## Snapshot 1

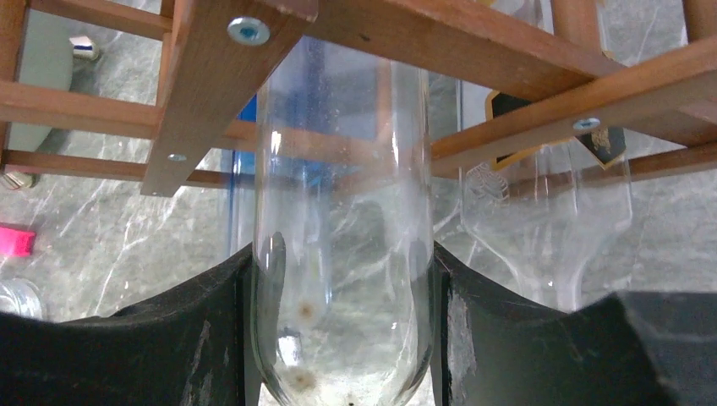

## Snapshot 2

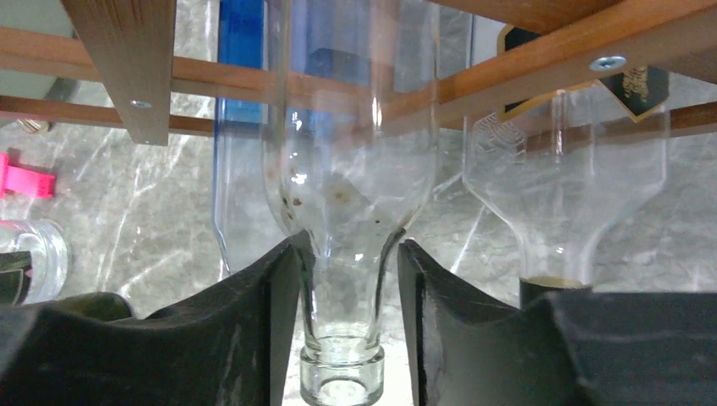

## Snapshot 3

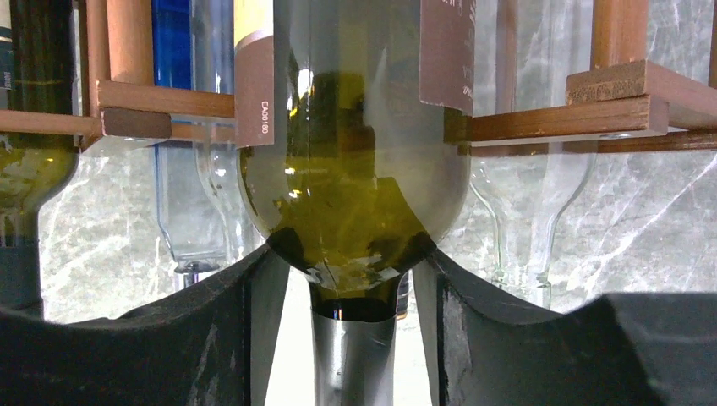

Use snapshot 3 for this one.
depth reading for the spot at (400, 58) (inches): 4
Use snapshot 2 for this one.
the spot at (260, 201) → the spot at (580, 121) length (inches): 6
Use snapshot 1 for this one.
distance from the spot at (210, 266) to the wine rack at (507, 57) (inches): 12
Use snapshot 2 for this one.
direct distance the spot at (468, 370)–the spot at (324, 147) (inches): 3
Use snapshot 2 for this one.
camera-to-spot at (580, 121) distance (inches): 5
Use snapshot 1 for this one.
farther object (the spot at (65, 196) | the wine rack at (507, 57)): spot at (65, 196)
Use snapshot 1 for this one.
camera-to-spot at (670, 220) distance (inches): 9
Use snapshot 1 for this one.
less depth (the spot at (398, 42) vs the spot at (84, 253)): spot at (398, 42)
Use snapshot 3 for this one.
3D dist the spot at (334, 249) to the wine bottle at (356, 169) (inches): 1
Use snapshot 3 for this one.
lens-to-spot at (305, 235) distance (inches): 4
